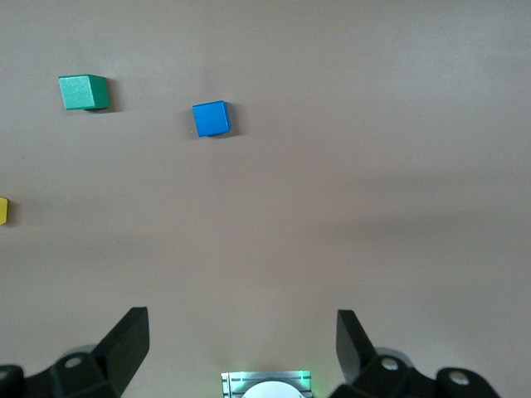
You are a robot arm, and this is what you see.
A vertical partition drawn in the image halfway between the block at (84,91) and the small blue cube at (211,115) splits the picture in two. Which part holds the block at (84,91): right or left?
left
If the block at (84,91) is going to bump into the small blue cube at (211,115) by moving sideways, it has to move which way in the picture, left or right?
right
